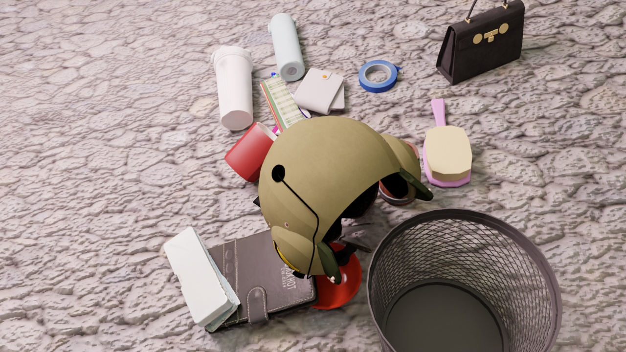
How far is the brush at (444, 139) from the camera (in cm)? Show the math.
Opposite edges: (443, 99), (443, 187)
Real size across the view ≈ 18.0 cm
Size in the image = 187 − 99 = 88 px
Focal length ≈ 450 px
Depth = focal length × real size / size in the image = 450 × 18.0 / 88 = 92.0 cm
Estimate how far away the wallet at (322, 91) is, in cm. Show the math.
Opposite edges: (294, 93), (343, 93)
Real size across the view ≈ 11.4 cm
Size in the image = 343 − 294 = 49 px
Depth = focal length × real size / size in the image = 450 × 11.4 / 49 = 104.7 cm
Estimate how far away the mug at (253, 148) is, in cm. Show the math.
Opposite edges: (273, 132), (236, 173)
Real size across the view ≈ 11.3 cm
Size in the image = √((273 − 236)² + (173 − 132)²) = 55 px
Depth = focal length × real size / size in the image = 450 × 11.3 / 55 = 92.5 cm
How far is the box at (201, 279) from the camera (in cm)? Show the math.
Opposite edges: (171, 238), (224, 322)
Real size across the view ≈ 17.4 cm
Size in the image = √((224 − 171)² + (322 − 238)²) = 99 px
Depth = focal length × real size / size in the image = 450 × 17.4 / 99 = 79.1 cm
